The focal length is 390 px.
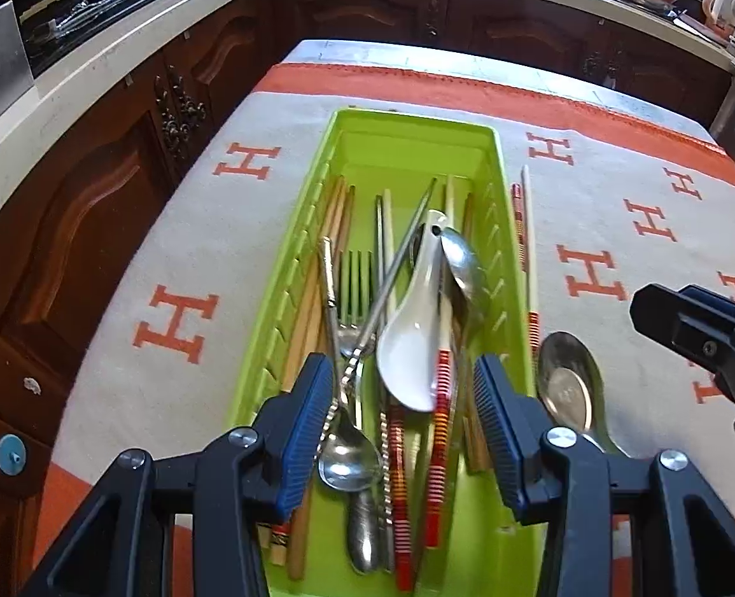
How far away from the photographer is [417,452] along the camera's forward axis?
175 mm

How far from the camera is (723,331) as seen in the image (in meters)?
0.09

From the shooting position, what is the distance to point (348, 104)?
1.147ft

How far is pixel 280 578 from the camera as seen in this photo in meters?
0.14

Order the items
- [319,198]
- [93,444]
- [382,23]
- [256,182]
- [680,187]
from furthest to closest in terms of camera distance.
[382,23] → [680,187] → [256,182] → [319,198] → [93,444]

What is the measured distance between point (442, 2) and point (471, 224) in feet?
2.05

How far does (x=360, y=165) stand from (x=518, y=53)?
25.12 inches

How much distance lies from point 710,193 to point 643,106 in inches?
8.23

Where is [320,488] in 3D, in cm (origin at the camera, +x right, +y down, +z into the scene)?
(-2.3, 8.8, 16.5)

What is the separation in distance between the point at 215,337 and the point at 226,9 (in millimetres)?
542

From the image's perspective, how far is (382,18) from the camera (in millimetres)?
635

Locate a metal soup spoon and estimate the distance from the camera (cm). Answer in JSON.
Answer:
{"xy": [571, 389], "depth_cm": 18.7}

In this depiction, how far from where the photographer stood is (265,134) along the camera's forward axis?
317 mm

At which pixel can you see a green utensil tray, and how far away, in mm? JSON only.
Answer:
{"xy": [482, 141], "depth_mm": 261}

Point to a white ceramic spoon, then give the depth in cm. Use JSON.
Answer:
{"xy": [412, 332], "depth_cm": 19.7}

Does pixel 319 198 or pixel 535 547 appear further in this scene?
pixel 319 198

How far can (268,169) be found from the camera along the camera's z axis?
0.947 feet

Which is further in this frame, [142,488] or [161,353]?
[161,353]

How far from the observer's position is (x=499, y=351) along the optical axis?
7.22 inches

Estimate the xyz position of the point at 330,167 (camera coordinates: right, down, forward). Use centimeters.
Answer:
(-2.6, -8.9, 25.6)
